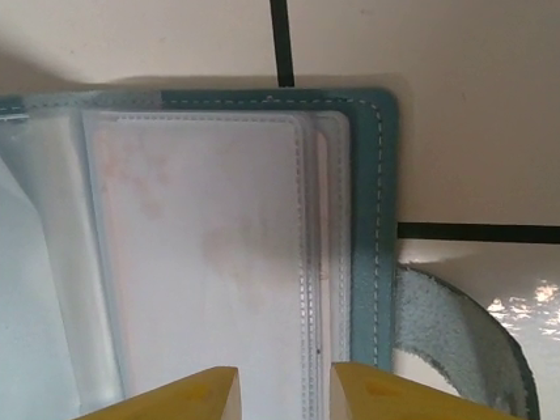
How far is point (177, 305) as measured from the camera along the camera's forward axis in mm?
138

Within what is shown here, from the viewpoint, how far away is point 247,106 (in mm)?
119

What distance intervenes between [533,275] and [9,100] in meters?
0.133

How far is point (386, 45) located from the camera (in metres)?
0.107

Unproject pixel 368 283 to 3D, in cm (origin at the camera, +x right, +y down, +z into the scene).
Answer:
(2.1, 1.7, 12.1)

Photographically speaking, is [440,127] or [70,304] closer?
[440,127]

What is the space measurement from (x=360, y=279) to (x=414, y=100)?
4.2 cm

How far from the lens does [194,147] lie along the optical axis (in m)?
0.119

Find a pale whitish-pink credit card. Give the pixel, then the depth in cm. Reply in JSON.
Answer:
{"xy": [202, 262], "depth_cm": 13.0}

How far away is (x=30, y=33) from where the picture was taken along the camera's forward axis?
0.456ft

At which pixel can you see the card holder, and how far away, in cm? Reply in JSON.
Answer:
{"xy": [372, 198], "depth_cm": 11.4}

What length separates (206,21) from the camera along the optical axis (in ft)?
0.392

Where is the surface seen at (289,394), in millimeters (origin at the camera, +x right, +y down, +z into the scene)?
(3, 48, 136)

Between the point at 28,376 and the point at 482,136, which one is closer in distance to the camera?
the point at 482,136

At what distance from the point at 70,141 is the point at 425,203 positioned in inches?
3.69

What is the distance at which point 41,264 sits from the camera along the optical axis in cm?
14.4

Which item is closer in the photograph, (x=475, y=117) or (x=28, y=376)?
(x=475, y=117)

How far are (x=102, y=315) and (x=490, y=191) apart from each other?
11.0 centimetres

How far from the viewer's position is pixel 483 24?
0.099 meters
